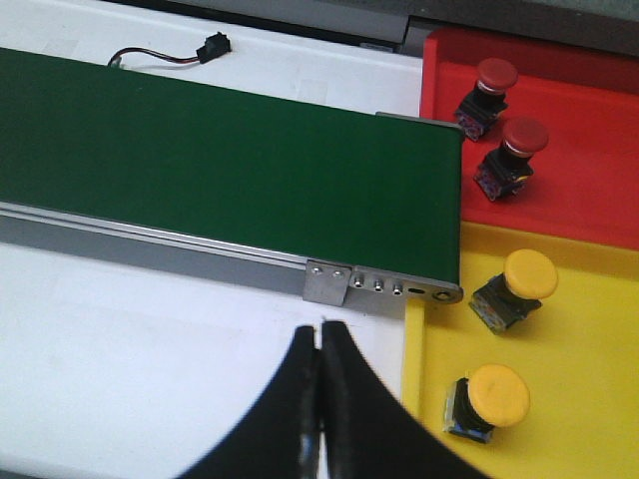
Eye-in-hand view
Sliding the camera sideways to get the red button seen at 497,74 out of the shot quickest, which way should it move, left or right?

left

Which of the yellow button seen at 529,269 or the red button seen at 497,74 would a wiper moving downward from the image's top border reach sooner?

the red button

